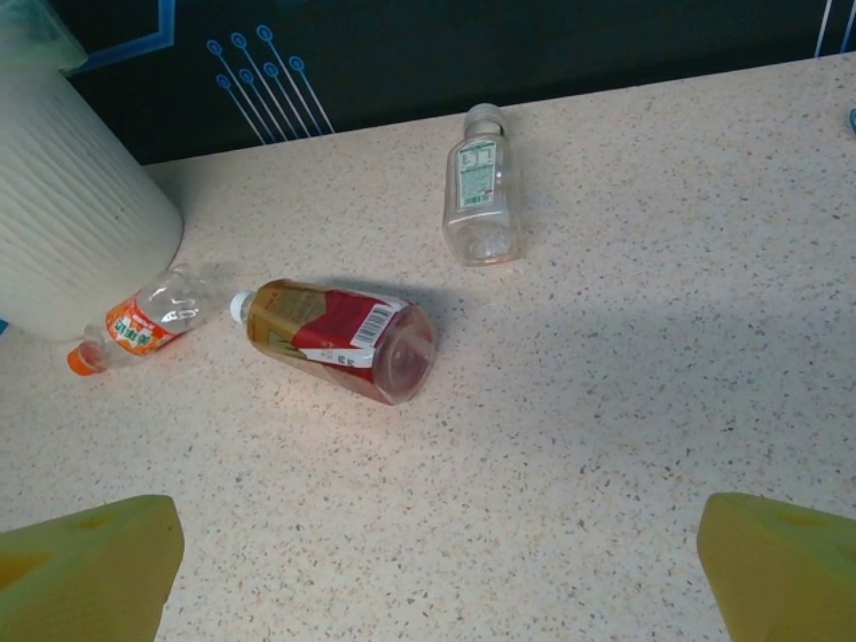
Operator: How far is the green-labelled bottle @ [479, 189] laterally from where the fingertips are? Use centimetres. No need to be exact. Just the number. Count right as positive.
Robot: +3
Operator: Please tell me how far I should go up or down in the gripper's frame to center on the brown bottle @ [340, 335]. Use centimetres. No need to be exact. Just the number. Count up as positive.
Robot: -9
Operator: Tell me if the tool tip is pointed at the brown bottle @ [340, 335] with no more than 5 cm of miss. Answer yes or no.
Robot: no
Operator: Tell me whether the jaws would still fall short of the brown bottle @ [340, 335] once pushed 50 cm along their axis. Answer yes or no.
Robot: no
